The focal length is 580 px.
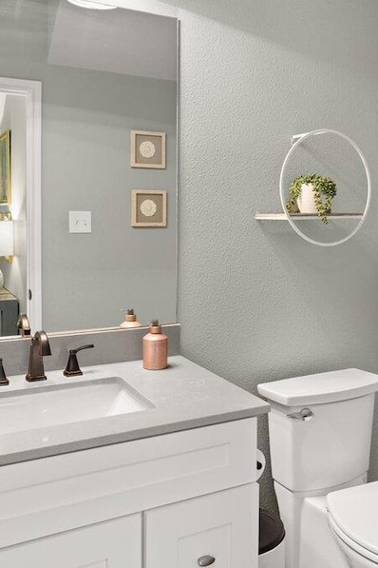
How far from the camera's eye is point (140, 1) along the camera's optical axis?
1.84 m

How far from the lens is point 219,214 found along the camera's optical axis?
2055 millimetres

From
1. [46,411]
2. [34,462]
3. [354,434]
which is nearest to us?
[34,462]

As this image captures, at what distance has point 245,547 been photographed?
1523 mm

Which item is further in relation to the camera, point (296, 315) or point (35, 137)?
point (296, 315)

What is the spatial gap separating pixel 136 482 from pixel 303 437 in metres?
0.78

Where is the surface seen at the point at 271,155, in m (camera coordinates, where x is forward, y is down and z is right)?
(2.13, -0.48, 0.31)

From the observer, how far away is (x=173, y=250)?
1.98 m

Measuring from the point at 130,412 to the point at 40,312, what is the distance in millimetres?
463

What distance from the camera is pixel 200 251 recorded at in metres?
2.04

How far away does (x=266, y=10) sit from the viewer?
2065 millimetres

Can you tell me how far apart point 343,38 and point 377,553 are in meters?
1.82

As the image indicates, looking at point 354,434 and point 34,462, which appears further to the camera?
point 354,434

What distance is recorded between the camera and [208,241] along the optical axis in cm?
204

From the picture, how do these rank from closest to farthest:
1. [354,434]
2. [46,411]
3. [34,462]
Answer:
[34,462], [46,411], [354,434]

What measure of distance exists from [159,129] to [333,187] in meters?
0.66

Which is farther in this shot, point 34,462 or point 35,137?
point 35,137

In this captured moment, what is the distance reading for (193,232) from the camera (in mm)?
2013

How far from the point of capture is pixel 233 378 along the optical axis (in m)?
2.14

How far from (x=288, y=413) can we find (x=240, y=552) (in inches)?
21.4

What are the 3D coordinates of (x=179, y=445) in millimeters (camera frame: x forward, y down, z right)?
(1407, 372, -19)

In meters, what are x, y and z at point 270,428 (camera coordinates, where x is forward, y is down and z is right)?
(2.04, 0.49, 0.28)

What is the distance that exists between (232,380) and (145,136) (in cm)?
92
